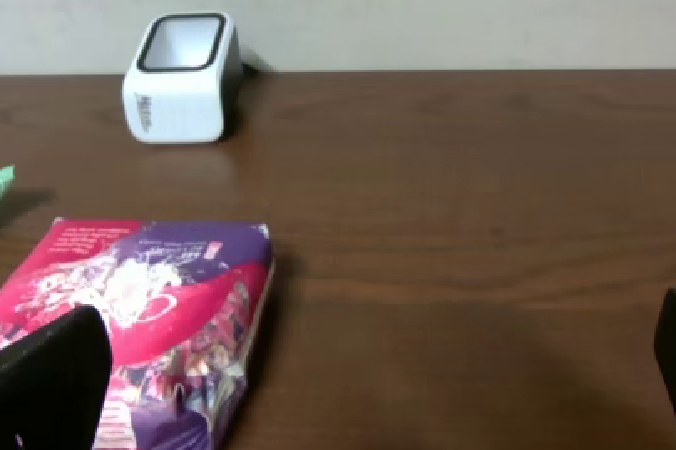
Does the white barcode scanner @ (184, 74) lie closer than 56 cm to the tips of the claw? yes
Does the purple liner pack @ (173, 280) lie closer than 8 cm to the tips of the claw? no
